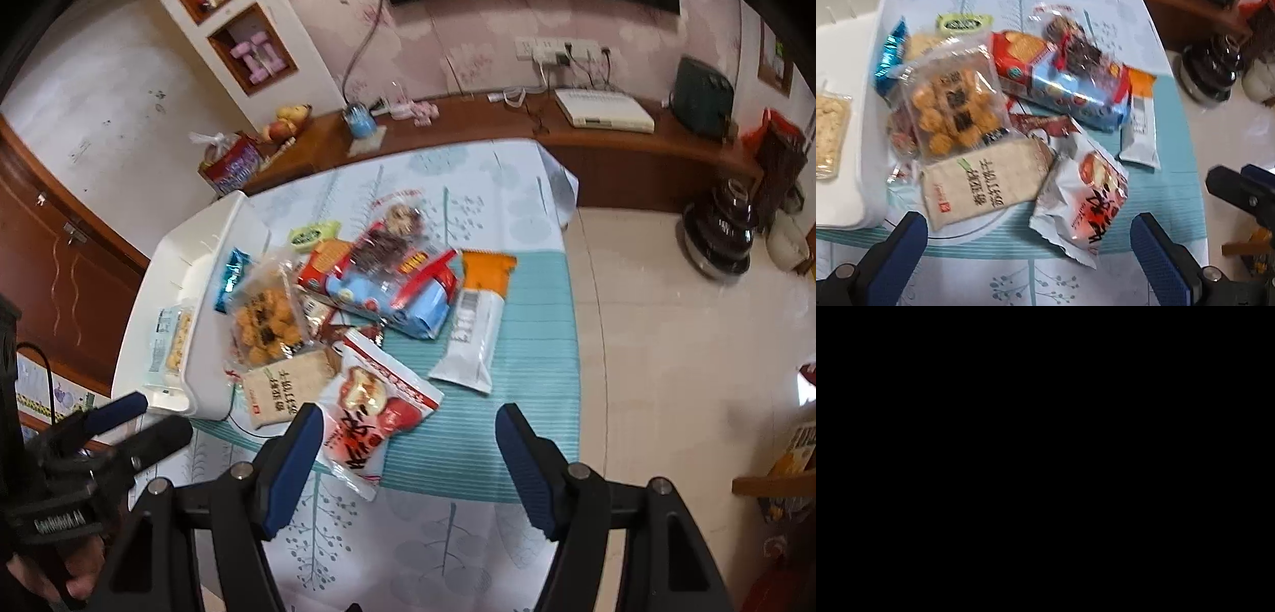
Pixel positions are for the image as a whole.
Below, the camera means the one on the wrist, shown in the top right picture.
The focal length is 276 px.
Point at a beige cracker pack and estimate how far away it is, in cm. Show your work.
Position in the image: (983, 183)
Edges: (922, 199), (1054, 156)
Size in pixels = sqrt((1054 - 922)**2 + (199 - 156)**2) = 139 px
Physical size ~ 13.1 cm
Depth = focal length * physical size / size in pixels = 276 * 13.1 / 139 = 26.0 cm
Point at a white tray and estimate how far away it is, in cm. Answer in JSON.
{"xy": [819, 50], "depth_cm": 29.6}
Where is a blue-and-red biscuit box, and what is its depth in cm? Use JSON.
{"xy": [1072, 90], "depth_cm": 26.6}
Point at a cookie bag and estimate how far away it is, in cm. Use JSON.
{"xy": [952, 103], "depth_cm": 23.9}
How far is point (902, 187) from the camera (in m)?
0.252
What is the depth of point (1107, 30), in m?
0.367
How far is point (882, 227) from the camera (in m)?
0.235
